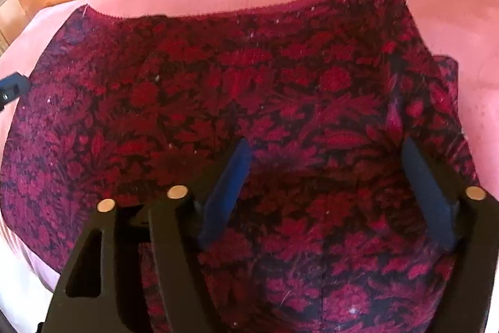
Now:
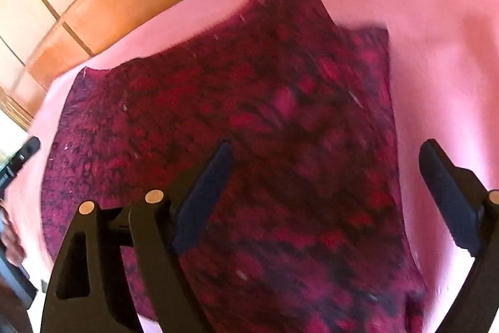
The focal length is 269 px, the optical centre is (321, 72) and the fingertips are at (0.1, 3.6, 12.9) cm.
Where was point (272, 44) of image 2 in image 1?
[362, 50]
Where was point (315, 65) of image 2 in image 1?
[424, 88]
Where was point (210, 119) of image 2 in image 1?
[289, 122]
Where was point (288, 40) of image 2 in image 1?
[392, 53]
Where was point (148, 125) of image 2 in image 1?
[191, 109]
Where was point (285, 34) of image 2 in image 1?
[388, 44]
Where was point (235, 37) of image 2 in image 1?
[306, 28]
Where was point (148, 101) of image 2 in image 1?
[192, 77]
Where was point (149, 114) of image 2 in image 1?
[193, 95]
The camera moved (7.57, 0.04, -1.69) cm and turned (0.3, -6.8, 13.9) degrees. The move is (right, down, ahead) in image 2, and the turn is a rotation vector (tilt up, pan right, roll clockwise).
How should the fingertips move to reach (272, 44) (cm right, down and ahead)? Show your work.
Match in image 1: (362, 50)
Lens distortion: small
Without the rotation = (362, 50) rotated by (-0.3, 6.8, -13.9) degrees = (389, 38)
Disparity in x = 389 - 272 = 117 px
Pixels from centre = 389 - 321 = 68 px
Depth = (focal length * move right - pixels from centre * move ahead) / disparity = (269 * 7.57 - 68 * (-1.69)) / 117 = (2036.33 - (-114.92)) / 117 = 2151.25 / 117 = 18.4 cm
Right of the camera = (x - centre x) * depth / focal length = (272 - 321) * 18.4 / 269 = -3.4 cm
Down from the camera = (y - centre y) * depth / focal length = (44 - 72) * 18.4 / 269 = -1.9 cm
Offset = (right, down, depth) - fingertips = (-3.4, -1.9, 18.4) - (0.1, 3.6, 12.9) = (-3.5, -5.5, 5.5) cm
Between the fingers? no
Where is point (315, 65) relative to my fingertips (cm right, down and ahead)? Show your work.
Match in image 1: (424, 88)
Lens distortion: small
Without the rotation = (424, 88) rotated by (-0.3, 6.8, -13.9) degrees = (463, 60)
Disparity in x = 463 - 315 = 148 px
Pixels from centre = 463 - 321 = 142 px
Depth = (focal length * move right - pixels from centre * move ahead) / disparity = (269 * 7.57 - 142 * (-1.69)) / 148 = (2036.33 - (-239.98)) / 148 = 2276.31 / 148 = 15.4 cm
Right of the camera = (x - centre x) * depth / focal length = (315 - 321) * 15.4 / 269 = -0.3 cm
Down from the camera = (y - centre y) * depth / focal length = (65 - 72) * 15.4 / 269 = -0.4 cm
Offset = (right, down, depth) - fingertips = (-0.3, -0.4, 15.4) - (0.1, 3.6, 12.9) = (-0.4, -4.0, 2.5) cm
Between the fingers? no
